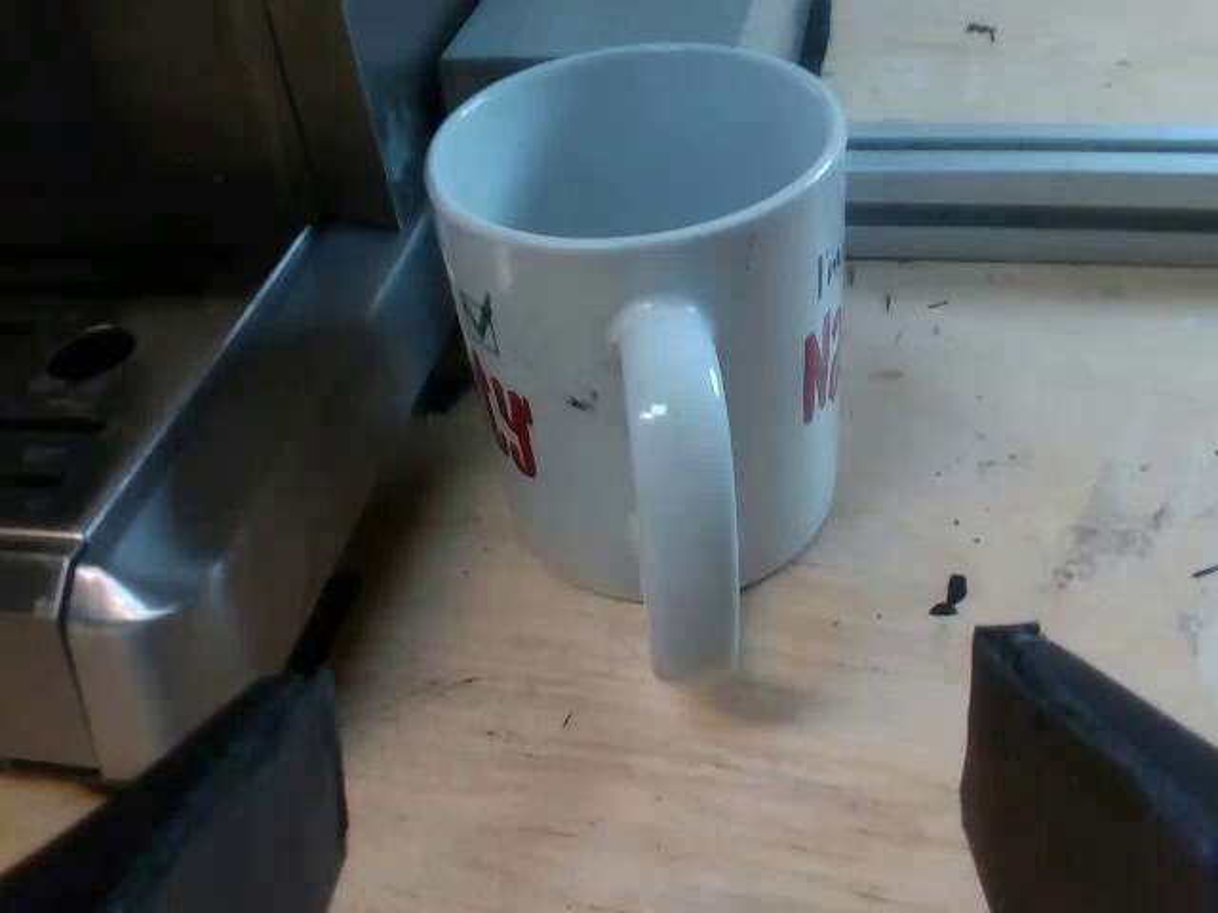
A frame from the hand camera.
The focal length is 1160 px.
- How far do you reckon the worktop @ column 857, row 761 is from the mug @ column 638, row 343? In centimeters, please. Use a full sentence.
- The straight-line distance between the worktop @ column 857, row 761 and the mug @ column 638, row 343 is 9.2 cm.
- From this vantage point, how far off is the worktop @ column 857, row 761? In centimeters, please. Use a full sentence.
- The range from the camera to the worktop @ column 857, row 761 is 22.4 cm.
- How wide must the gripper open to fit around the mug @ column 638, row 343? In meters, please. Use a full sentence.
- Side to side, the width of the mug @ column 638, row 343 is about 0.075 m.
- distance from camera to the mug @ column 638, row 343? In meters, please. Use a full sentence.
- Looking through the camera, the mug @ column 638, row 343 is about 0.196 m away.
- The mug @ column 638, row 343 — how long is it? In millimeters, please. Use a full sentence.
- The overall length of the mug @ column 638, row 343 works out to 120 mm.
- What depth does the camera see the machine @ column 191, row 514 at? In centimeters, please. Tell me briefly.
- The depth of the machine @ column 191, row 514 is 21.7 cm.
